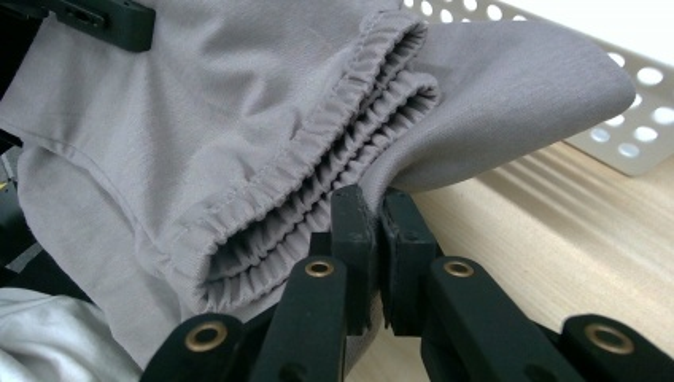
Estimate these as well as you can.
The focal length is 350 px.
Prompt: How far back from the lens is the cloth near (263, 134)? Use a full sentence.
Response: From the lens, the cloth near (263, 134) is about 16 centimeters away.

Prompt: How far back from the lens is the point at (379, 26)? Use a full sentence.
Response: From the lens, the point at (379, 26) is about 13 centimeters away.

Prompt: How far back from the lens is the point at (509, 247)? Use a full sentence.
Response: From the lens, the point at (509, 247) is about 20 centimeters away.

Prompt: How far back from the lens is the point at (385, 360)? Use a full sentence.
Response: From the lens, the point at (385, 360) is about 19 centimeters away.

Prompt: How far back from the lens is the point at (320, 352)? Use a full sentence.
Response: From the lens, the point at (320, 352) is about 5 centimeters away.

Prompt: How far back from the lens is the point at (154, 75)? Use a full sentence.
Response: From the lens, the point at (154, 75) is about 18 centimeters away.

